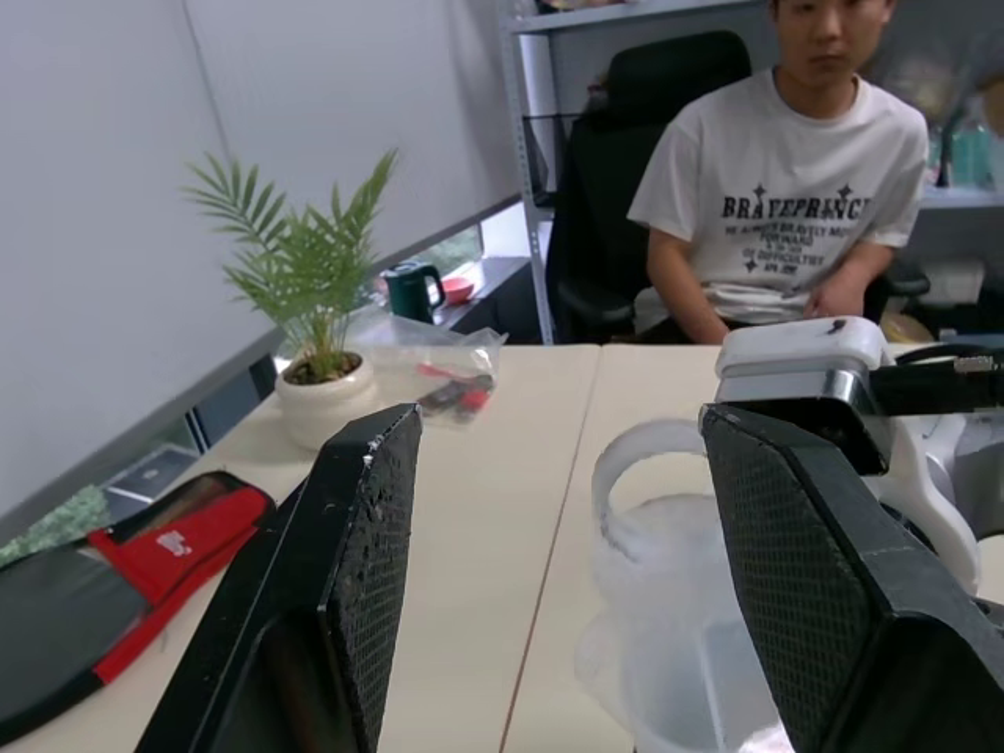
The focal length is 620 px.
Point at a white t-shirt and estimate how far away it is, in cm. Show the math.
Position in the image: (772, 189)
Opposite edges: (709, 94), (849, 246)
Size in pixels = √((849 - 709)² + (246 - 94)²) = 207 px
True size ≈ 37.4 cm
Depth = focal length × true size / size in pixels = 620 × 37.4 / 207 = 112.0 cm
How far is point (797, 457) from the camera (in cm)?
7.6
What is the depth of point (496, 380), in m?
0.691
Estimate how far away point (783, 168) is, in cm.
107.6
